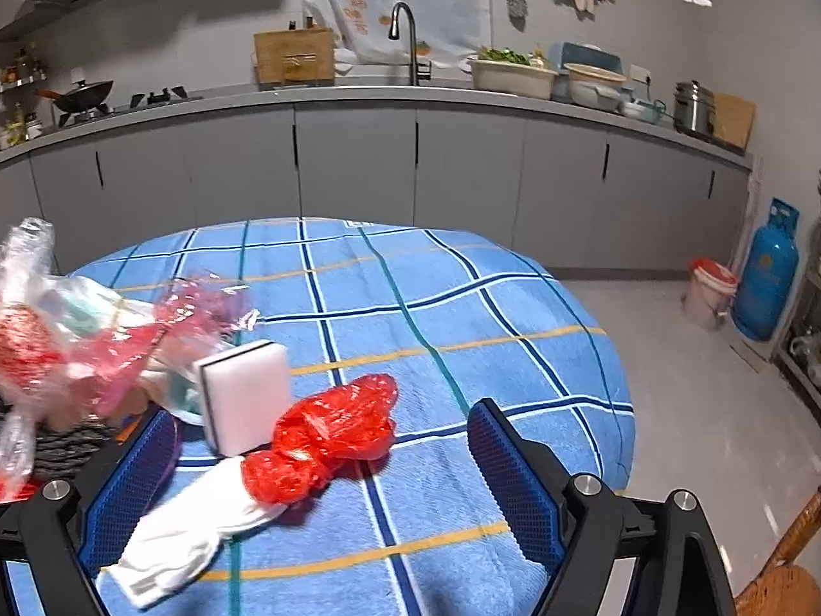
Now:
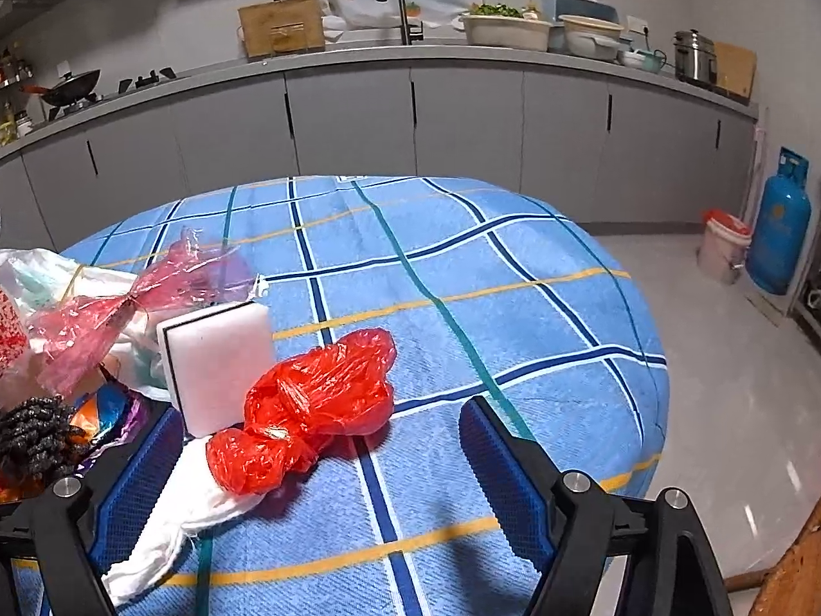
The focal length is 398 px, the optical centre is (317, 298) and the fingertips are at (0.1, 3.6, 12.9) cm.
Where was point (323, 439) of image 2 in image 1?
[337, 462]
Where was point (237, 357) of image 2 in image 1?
[263, 390]
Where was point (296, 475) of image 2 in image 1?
[313, 491]
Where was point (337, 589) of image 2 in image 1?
[348, 581]
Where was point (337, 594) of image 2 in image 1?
[349, 585]
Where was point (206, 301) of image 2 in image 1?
[227, 334]
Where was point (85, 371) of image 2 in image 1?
[126, 395]
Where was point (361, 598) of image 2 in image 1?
[369, 588]
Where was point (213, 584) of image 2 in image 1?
[243, 579]
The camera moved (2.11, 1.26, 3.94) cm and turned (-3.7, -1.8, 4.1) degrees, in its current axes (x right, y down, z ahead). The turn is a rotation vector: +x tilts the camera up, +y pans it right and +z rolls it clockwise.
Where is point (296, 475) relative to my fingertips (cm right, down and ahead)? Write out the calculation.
Same point in image 1: (313, 491)
Lens distortion: too large to triangulate
Estimated depth ≈ 17.6 cm
Right of the camera ≈ -1.0 cm
Down from the camera ≈ 8.4 cm
From the fingertips = (right, down, depth) − fingertips = (-1.0, 8.4, 17.6) − (0.1, 3.6, 12.9) = (-1.1, 4.8, 4.7) cm
Is that point where the fingertips would close? no
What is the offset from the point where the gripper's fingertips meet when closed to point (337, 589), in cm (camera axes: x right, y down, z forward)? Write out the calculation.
Same point in image 1: (348, 581)
Lens distortion: too large to triangulate
Estimated depth ≈ 11.9 cm
Right of the camera ≈ 0.7 cm
Down from the camera ≈ 10.9 cm
From the fingertips = (right, down, depth) − fingertips = (0.7, 10.9, 11.9) − (0.1, 3.6, 12.9) = (0.6, 7.3, -1.0) cm
Is that point where the fingertips would close? no
